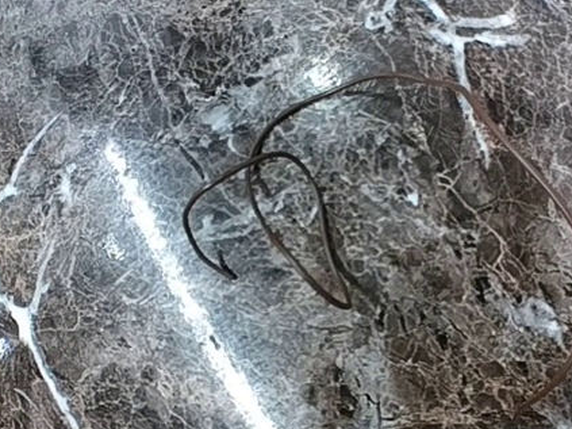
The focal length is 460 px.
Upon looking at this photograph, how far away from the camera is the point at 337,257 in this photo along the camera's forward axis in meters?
0.148

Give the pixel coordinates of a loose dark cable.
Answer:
(326,236)

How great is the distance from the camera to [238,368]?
0.503 feet

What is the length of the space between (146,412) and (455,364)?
11.5 cm

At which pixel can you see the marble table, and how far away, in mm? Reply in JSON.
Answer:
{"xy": [85, 65], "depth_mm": 201}

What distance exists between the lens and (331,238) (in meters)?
0.149

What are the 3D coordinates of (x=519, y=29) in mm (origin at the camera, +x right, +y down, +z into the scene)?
(80, -65, 138)

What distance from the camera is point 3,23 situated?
0.237m

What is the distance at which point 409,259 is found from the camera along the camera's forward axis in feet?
0.461

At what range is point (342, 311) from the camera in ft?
0.475

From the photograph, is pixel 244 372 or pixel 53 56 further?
pixel 53 56

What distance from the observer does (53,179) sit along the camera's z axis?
19.6cm

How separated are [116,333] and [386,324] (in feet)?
0.343

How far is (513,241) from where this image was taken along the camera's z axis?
130 mm

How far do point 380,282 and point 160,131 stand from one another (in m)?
0.103

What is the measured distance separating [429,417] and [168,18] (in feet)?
0.614

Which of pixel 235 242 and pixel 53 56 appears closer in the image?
pixel 235 242

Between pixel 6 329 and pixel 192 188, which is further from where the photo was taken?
pixel 6 329

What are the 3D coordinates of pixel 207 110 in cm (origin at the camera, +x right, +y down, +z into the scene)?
(-3.0, -4.0, 17.3)
